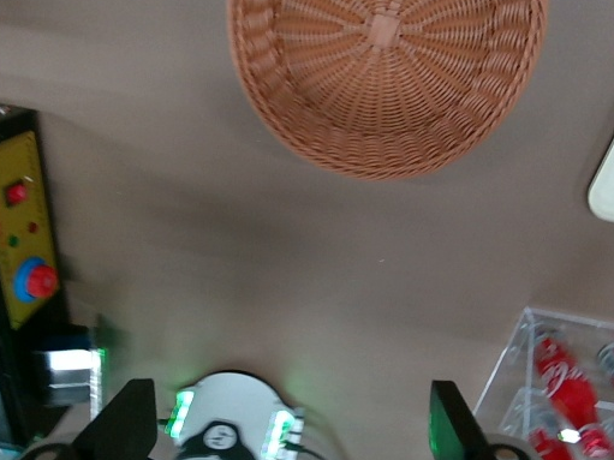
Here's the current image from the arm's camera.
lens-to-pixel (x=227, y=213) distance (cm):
60.8
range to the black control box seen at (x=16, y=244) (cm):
57.4
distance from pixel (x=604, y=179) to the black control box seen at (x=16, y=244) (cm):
69.6
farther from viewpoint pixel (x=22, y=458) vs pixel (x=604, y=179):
pixel (x=604, y=179)
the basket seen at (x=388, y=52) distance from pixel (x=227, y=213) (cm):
27.8
